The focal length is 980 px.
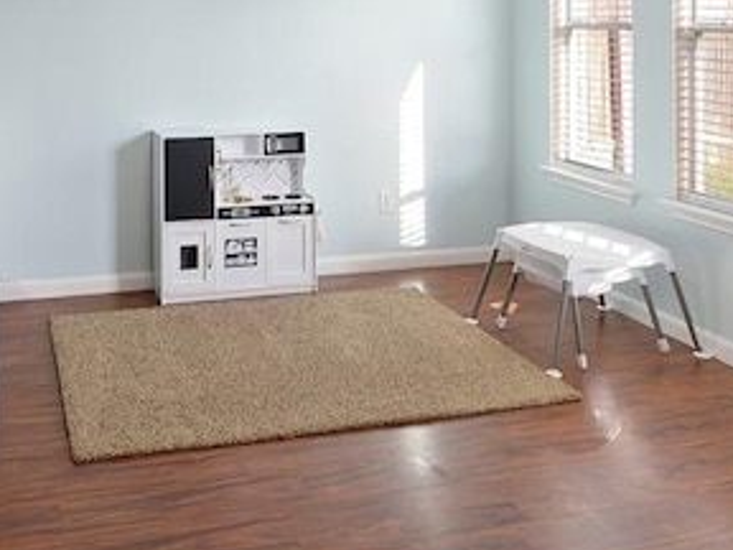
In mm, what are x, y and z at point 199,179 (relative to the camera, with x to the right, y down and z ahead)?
(-866, -496, 5008)

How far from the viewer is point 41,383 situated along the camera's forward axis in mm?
3810

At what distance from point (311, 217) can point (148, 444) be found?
228 cm

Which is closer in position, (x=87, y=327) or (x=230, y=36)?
(x=87, y=327)

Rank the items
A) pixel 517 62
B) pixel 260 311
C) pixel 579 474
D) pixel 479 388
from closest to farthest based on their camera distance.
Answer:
pixel 579 474 < pixel 479 388 < pixel 260 311 < pixel 517 62

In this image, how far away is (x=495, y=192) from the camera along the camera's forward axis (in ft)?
20.1

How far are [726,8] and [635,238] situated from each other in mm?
1010

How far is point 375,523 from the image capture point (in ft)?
9.24

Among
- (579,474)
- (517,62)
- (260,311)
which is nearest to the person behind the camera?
(579,474)

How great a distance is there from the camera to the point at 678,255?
470 centimetres

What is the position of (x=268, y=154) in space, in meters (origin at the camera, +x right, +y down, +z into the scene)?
(-0.53, -0.65, 5.25)

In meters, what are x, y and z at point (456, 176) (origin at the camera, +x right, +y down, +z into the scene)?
(0.52, -0.59, 6.02)

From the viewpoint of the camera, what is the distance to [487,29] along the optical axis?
5.94 meters

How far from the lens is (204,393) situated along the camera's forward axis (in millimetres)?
3733

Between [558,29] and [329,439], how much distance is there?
3.13 m

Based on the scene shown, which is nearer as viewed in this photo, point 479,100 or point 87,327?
point 87,327

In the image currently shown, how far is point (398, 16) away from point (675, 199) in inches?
76.0

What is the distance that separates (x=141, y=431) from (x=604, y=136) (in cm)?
307

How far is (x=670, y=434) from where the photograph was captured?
360 cm

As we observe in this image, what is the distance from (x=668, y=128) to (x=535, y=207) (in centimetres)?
126

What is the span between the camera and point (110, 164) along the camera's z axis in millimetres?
5143

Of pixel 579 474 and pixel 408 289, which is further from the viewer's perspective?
pixel 408 289

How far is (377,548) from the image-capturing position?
106 inches
